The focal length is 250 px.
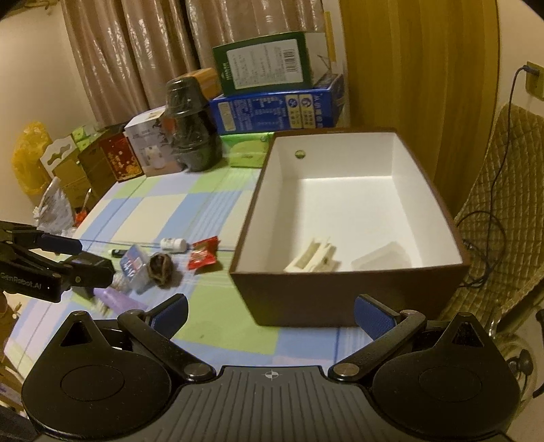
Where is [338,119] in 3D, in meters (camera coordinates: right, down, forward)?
(0.153, -0.263, 0.523)

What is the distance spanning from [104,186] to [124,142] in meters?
0.81

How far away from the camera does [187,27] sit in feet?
3.69

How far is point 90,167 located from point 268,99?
3.893 feet

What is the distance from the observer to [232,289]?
380 mm

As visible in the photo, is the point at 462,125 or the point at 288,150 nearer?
the point at 288,150

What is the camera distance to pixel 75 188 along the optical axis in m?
1.11

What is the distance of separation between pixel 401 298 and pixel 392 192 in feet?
0.97

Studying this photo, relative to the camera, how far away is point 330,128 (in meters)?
0.46

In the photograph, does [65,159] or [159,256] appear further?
[65,159]

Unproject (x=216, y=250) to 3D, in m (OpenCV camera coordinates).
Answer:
(-0.097, 0.025, 0.447)

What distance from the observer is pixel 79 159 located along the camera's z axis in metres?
1.03

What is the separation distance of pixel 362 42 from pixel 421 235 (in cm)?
52.7

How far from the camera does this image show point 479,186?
22.92 inches

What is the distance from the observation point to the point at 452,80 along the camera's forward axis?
49.1 cm

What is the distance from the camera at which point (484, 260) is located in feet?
1.86

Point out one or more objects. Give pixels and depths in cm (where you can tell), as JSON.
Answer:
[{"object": "dark hair tie", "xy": [160, 268]}, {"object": "small white bottle", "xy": [173, 243], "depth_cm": 45.1}, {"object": "red candy packet", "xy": [203, 253], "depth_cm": 41.1}, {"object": "cream hair clip", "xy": [311, 258], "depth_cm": 36.7}, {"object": "clear plastic case", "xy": [383, 258]}]

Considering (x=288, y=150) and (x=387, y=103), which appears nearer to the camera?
(x=288, y=150)
